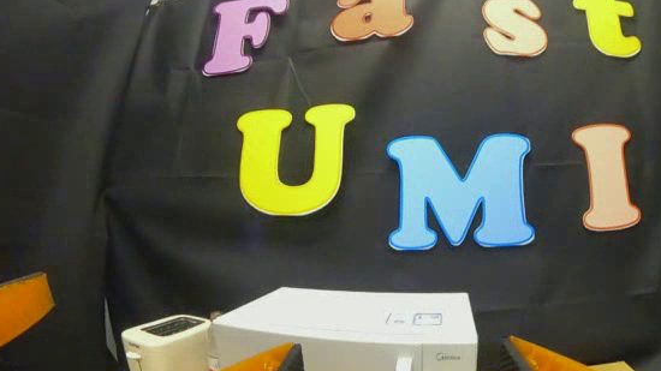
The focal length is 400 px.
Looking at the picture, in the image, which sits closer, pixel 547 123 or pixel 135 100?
pixel 547 123

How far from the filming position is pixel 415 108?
3.063 ft

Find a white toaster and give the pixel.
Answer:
(165, 352)

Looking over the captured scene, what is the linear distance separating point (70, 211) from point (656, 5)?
6.640 feet

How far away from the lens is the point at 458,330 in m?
0.508

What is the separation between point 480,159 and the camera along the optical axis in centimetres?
86.7

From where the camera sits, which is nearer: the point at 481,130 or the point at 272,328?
the point at 272,328

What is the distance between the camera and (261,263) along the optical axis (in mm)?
960

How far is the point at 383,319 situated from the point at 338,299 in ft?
0.529

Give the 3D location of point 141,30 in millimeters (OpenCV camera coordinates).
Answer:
(-740, -646, 1221)

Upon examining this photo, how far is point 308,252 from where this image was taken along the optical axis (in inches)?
36.78

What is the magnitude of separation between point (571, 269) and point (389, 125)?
603 mm

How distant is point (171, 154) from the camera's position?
3.577 feet

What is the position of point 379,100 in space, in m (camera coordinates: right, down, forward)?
(0.121, -0.250, 0.962)

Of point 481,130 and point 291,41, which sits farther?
point 291,41

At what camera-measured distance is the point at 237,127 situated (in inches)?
41.20

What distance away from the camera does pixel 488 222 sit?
2.737ft

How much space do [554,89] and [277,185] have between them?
2.556ft
